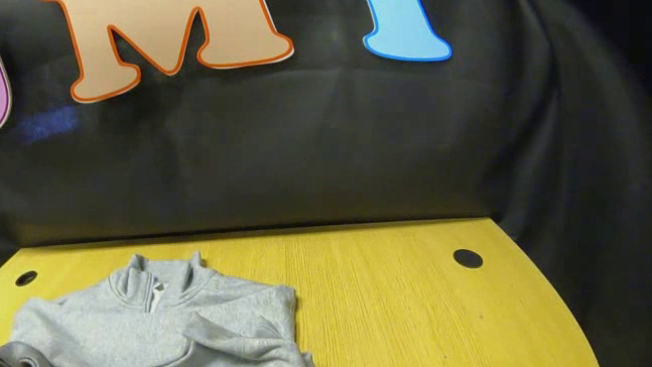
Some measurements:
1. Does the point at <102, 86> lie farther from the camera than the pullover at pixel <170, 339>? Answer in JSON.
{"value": true}
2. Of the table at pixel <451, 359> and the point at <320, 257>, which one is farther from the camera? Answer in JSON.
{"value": "point at <320, 257>"}
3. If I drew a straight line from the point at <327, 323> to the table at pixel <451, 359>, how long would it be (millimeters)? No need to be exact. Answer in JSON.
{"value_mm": 166}
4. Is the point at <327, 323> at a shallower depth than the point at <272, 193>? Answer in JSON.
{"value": true}
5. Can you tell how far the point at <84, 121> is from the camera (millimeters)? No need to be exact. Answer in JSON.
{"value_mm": 433}
